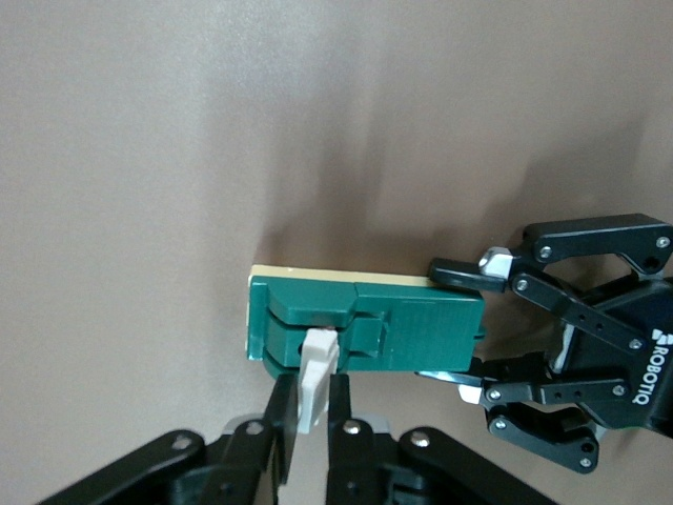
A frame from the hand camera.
<question>Let me know the depth of point (86, 97).</question>
<answer>185 millimeters</answer>
<question>I need to know if point (584, 27) is closer than 100 millimeters to the camera.</question>
<answer>Nope</answer>
<question>Can you tell how far point (126, 328) is from the camera?</question>
<answer>223 millimeters</answer>
<question>Depth of point (621, 279) from the viewer?</question>
<answer>205 millimeters</answer>
